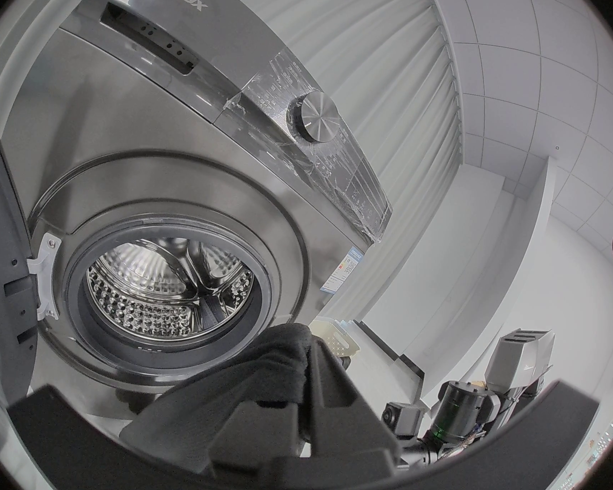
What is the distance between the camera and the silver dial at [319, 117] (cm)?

approximately 18.0 cm

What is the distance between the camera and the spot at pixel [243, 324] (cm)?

approximately 34.9 cm

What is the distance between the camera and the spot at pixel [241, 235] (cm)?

approximately 23.1 cm

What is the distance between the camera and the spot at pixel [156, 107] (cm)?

approximately 10.5 cm

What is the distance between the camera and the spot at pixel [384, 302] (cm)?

approximately 228.6 cm

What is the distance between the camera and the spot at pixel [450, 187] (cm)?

approximately 218.4 cm

